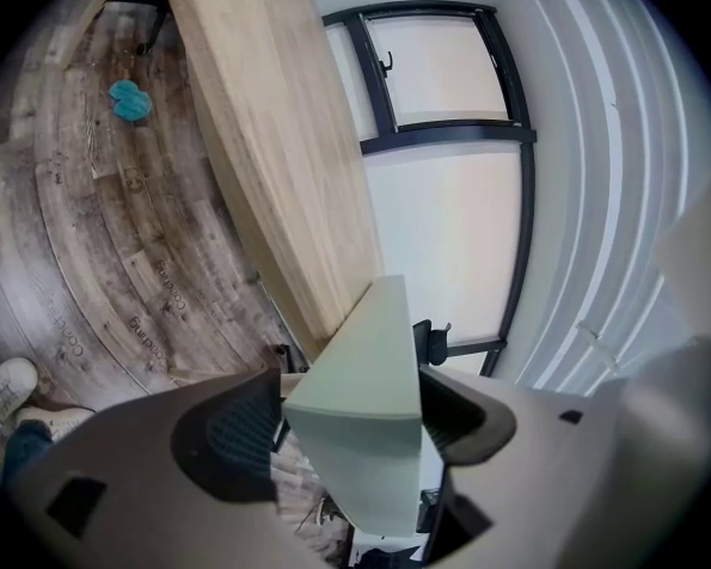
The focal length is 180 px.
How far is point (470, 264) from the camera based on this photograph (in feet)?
3.593

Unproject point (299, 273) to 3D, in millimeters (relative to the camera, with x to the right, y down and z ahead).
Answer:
(-32, -6, 99)

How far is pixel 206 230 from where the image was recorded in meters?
0.650

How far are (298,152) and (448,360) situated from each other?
2014 millimetres

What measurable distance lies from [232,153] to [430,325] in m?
1.080

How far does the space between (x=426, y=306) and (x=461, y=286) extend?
0.298 metres

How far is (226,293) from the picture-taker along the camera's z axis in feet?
2.453

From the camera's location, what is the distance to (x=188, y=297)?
0.545 m

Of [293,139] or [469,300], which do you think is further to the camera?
[469,300]

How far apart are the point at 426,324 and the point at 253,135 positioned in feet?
3.431

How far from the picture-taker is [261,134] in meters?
0.065

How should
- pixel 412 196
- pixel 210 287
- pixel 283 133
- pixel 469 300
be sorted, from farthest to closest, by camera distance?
1. pixel 469 300
2. pixel 412 196
3. pixel 210 287
4. pixel 283 133

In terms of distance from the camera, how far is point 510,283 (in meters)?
1.115

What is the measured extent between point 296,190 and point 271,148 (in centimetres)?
2.8

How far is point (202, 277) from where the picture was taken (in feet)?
2.037

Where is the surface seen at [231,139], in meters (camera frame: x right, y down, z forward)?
(-0.056, -0.066, 0.058)

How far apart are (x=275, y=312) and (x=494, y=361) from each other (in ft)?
6.505

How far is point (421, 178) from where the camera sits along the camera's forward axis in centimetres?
88.7

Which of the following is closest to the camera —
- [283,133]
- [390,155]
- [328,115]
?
[283,133]

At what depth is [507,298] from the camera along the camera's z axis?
117.7cm

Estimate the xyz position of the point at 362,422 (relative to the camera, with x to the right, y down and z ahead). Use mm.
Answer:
(3, 48, 54)

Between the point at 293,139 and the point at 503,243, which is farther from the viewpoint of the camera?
the point at 503,243

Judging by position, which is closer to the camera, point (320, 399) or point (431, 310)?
point (320, 399)
